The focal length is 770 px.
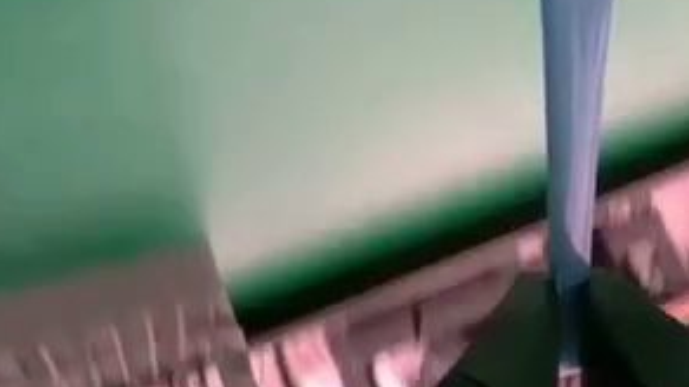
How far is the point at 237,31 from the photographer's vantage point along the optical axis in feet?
0.48

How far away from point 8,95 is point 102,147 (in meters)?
0.03

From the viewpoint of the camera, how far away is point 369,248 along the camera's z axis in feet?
1.02

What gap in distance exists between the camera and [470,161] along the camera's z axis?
0.854 feet

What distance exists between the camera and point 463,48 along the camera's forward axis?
18.2 cm

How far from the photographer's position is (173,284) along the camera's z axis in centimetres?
23.1

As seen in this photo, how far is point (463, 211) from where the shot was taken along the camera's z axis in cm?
31.1

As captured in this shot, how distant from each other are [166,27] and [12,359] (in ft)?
0.38

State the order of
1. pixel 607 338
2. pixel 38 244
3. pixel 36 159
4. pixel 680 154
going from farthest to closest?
pixel 680 154 → pixel 38 244 → pixel 36 159 → pixel 607 338

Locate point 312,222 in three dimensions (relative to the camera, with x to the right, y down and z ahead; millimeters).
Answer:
(-9, 10, 260)

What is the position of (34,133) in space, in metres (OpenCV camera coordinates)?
(-0.058, -0.012, 0.158)

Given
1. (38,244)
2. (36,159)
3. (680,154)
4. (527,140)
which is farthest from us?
(680,154)

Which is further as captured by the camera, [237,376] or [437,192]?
[437,192]

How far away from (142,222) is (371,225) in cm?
9.5

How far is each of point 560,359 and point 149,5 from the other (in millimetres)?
91

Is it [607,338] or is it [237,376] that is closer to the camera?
[607,338]

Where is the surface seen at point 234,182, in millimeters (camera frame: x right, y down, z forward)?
(-28, -3, 212)

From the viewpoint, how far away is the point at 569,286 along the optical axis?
0.299 feet

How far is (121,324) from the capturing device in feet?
0.73

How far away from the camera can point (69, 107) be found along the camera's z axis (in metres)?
0.15

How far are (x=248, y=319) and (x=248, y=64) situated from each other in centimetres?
18.5

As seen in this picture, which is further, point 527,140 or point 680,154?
point 680,154
